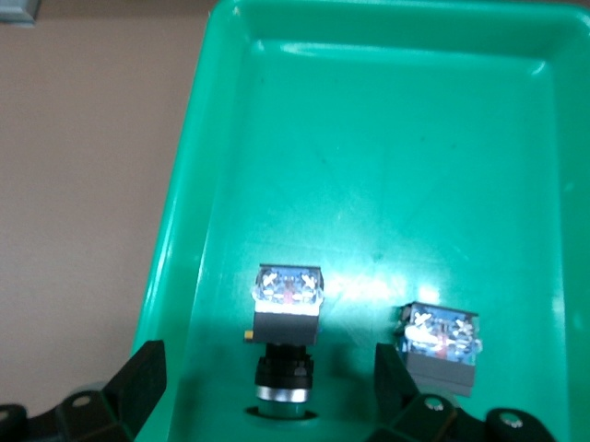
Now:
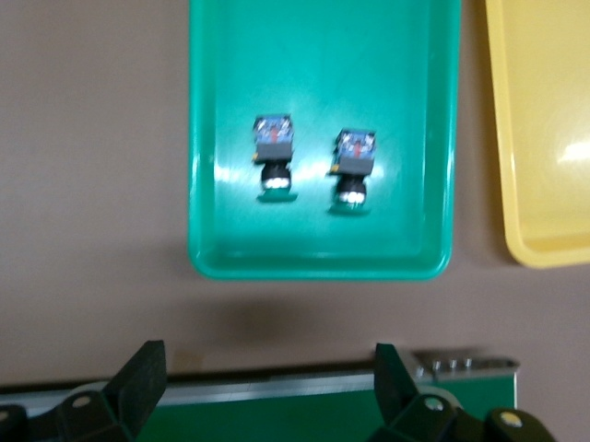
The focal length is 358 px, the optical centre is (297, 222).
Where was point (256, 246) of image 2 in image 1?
out of view
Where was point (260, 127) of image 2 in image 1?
[267, 282]
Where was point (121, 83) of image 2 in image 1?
[79, 191]
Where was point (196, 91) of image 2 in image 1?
[174, 213]
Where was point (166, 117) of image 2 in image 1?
[130, 246]
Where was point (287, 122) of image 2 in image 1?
[314, 278]
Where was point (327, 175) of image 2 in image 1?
hidden
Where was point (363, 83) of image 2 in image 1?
[449, 220]
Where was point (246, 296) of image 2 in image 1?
out of view
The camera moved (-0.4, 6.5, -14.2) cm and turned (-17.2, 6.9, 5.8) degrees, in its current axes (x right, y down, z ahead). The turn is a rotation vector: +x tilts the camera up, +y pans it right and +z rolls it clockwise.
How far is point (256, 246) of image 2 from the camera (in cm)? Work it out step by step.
Same point in image 1: out of view, so can't triangulate
Depth ≈ 35.8 cm
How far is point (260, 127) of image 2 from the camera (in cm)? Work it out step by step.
Same point in image 1: (267, 282)
Lens distortion: small
Corrected for the turn = (267, 282) rotated by (17.2, -6.9, -5.8) degrees = (224, 179)
Disparity in y = 179 - 127 = 52 px
Pixels from centre = 179 - 222 = -43 px
Depth = (focal length × move down - pixels from centre × move ahead) / disparity = (358 × 6.5 - (-43) × (-14.2)) / 52 = (2327 - 610.6) / 52 = 1716.4 / 52 = 33.0 cm
